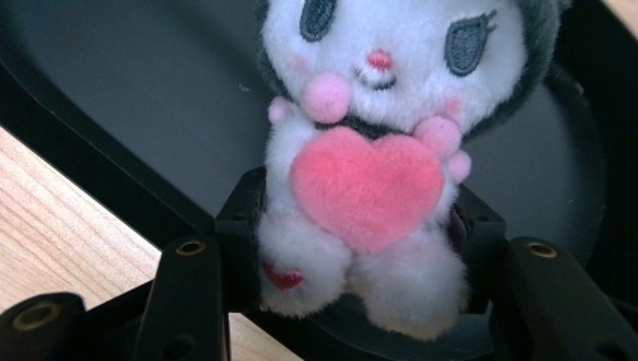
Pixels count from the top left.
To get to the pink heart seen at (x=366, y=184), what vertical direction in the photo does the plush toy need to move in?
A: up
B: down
B
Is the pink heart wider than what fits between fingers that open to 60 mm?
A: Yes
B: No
B
